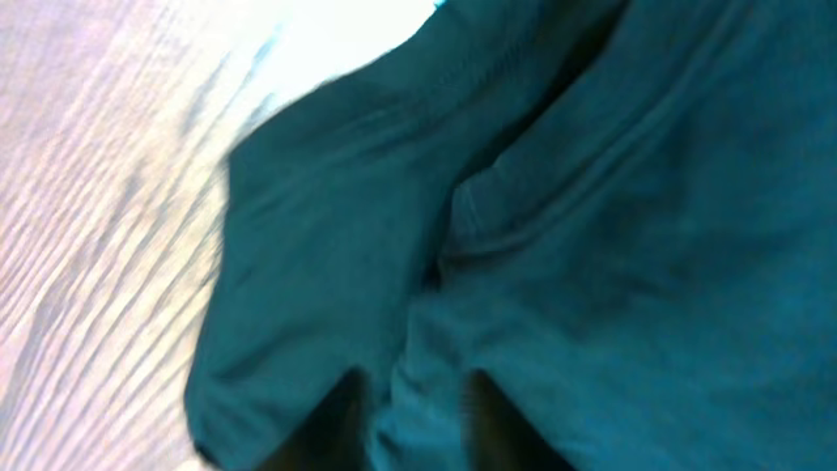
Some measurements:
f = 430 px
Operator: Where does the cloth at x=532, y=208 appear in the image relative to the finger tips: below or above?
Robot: above
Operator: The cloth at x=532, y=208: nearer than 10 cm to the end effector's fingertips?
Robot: yes
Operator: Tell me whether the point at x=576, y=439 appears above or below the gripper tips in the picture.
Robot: below
